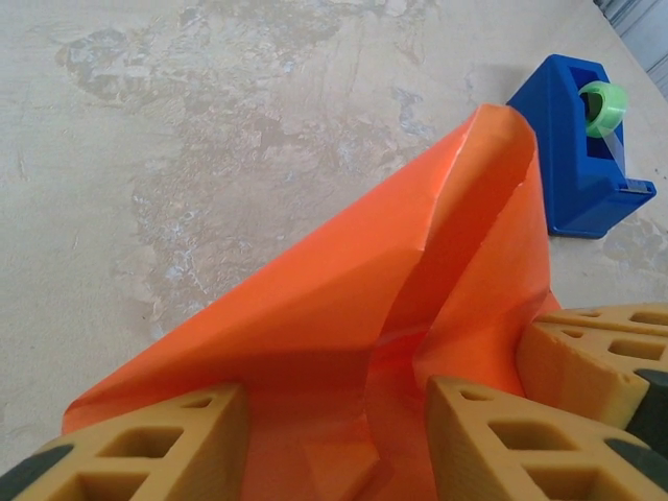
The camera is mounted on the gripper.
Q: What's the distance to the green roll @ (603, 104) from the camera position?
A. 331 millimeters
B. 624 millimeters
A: A.
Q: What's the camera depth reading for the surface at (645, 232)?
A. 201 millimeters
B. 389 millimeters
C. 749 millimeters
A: B.
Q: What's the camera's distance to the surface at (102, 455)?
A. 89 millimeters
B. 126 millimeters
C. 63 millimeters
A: C.
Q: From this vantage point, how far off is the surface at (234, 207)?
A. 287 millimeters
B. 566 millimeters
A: A.
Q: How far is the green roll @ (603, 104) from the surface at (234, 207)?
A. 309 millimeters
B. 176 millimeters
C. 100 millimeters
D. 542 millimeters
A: A.
